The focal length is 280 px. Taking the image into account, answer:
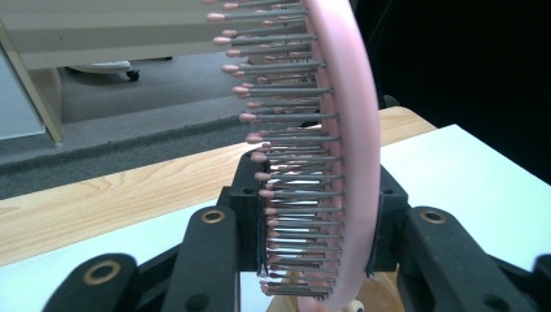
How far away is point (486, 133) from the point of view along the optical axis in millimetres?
1065

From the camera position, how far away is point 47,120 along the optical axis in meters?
1.112

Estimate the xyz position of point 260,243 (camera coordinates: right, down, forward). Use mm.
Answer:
(-5, 27, 87)

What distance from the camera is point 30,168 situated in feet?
3.553

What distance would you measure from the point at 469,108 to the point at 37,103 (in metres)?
1.666

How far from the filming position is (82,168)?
1.119 metres

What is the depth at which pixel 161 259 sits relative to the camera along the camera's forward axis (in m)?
0.071

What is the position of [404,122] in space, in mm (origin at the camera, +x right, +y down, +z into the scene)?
(222, -57, 484)

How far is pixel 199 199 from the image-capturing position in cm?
31.3

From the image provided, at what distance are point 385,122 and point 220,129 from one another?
1.039m

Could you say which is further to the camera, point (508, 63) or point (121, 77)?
point (121, 77)

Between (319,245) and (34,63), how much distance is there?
4.314ft

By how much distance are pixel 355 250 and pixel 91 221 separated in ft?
0.941

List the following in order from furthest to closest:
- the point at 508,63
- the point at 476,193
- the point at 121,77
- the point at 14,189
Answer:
the point at 121,77
the point at 14,189
the point at 508,63
the point at 476,193

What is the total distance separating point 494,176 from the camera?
14.68 inches

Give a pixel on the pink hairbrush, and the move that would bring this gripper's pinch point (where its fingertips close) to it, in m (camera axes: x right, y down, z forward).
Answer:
(337, 150), offset (0.006, -0.009, -0.041)

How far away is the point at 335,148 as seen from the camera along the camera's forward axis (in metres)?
0.072

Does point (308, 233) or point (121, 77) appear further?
point (121, 77)
